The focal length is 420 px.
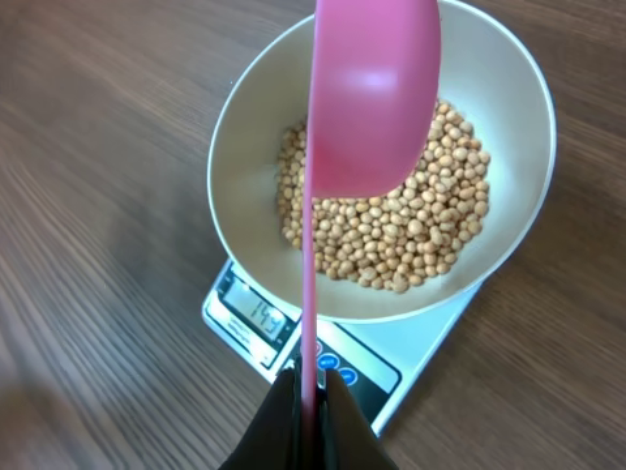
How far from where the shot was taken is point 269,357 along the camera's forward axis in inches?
11.26

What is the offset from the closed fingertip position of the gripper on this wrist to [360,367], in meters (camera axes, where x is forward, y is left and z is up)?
(0.165, -0.030, -0.047)

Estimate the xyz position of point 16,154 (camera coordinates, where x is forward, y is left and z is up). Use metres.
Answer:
(0.455, 0.323, 0.088)

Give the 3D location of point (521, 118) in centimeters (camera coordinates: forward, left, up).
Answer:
(19.8, -9.8, 5.5)

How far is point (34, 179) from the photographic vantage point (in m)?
0.436

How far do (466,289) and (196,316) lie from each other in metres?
0.227

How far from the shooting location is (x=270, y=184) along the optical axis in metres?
0.271

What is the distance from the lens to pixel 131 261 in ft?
1.202

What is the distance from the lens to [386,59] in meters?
0.109

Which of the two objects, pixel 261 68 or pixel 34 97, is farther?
pixel 34 97

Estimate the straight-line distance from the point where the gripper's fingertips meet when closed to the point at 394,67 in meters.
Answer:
0.082

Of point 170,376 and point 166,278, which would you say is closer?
point 170,376

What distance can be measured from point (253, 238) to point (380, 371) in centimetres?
11.0

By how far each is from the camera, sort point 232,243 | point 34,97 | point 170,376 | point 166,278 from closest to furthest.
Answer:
point 232,243 → point 170,376 → point 166,278 → point 34,97

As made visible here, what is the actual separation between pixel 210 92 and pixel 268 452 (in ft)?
1.204

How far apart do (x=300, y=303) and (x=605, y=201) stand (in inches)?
7.71

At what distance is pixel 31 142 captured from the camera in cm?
45.1

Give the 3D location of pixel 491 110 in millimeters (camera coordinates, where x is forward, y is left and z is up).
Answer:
(224, -95, 66)

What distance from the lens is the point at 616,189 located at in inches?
9.91

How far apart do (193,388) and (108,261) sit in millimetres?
142

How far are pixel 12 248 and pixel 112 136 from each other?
156 millimetres

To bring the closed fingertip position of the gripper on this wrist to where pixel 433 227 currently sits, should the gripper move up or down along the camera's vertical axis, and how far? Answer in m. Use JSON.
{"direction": "up", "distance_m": 0.039}

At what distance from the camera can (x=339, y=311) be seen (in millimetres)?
198

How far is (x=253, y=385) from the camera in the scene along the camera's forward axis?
30.3 cm

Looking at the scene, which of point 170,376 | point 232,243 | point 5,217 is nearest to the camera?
point 232,243

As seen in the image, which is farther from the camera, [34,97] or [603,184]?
[34,97]

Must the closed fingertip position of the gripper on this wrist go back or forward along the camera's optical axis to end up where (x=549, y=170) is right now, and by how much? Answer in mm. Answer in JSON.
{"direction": "forward", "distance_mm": 74}
